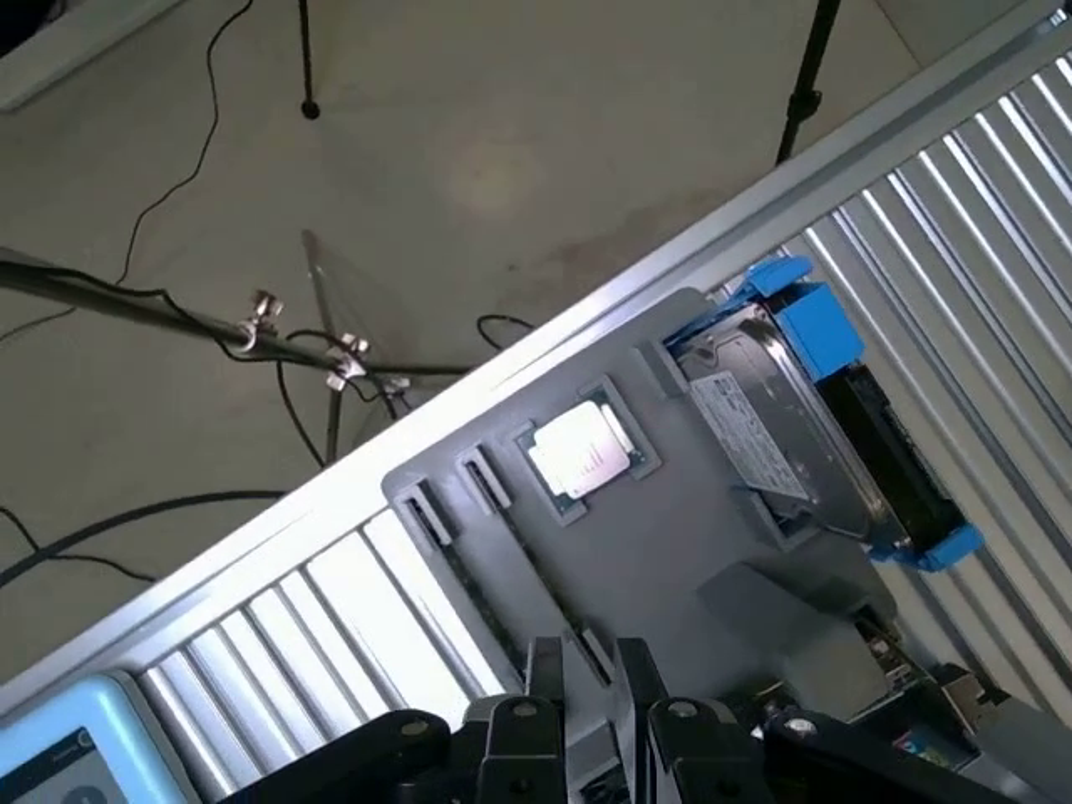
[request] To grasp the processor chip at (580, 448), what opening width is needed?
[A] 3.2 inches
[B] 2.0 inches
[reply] [B] 2.0 inches
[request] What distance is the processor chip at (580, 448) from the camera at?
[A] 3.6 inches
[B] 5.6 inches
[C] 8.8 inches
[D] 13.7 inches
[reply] [D] 13.7 inches
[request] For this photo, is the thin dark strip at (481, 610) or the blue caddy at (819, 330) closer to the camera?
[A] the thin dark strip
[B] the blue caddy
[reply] [B] the blue caddy
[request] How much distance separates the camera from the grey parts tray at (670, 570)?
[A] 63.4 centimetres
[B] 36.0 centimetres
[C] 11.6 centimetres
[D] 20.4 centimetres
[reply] [B] 36.0 centimetres
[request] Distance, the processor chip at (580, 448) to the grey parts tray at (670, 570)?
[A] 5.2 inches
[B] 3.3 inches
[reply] [B] 3.3 inches
